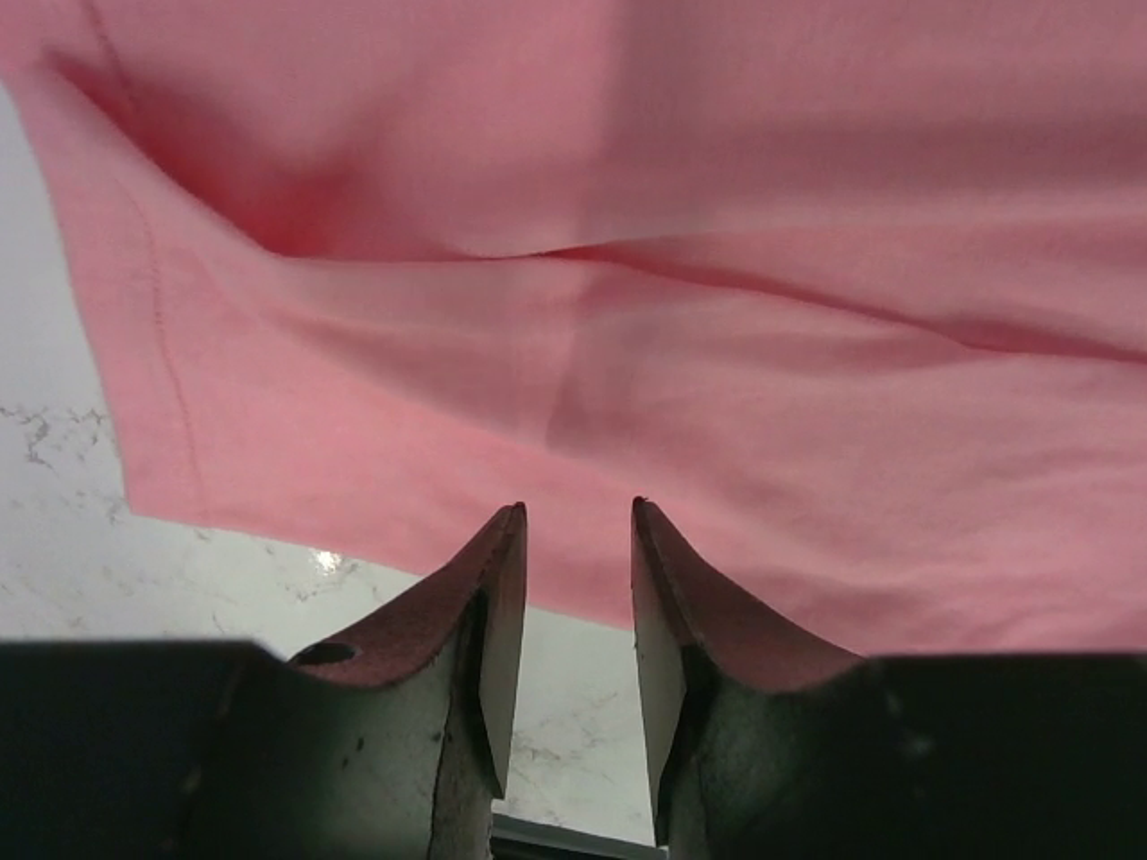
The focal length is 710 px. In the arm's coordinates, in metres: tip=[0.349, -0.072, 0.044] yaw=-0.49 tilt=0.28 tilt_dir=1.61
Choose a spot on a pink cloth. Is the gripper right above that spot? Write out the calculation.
Pink cloth: pixel (785, 269)
Where the gripper would land: (597, 427)
Offset right in the picture ≈ 0.039 m
Offset up in the picture ≈ 0.044 m
Picture right, in the arm's axes = (cos(yaw), sin(yaw)) = (cos(-0.49), sin(-0.49)) = (0.882, -0.471)
Picture up, in the arm's axes = (-sin(yaw), cos(yaw)) = (0.471, 0.882)
Move = offset right · picture right + offset up · picture up = 0.039 · (0.882, -0.471) + 0.044 · (0.471, 0.882) = (0.055, 0.020) m
Target = tip + move = (0.349, -0.072) + (0.055, 0.020) = (0.404, -0.052) m
Length of the move = √(0.055² + 0.020²) = 0.059 m
Lined up (within 0.02 m)? 0.059 ≥ 0.02, so no
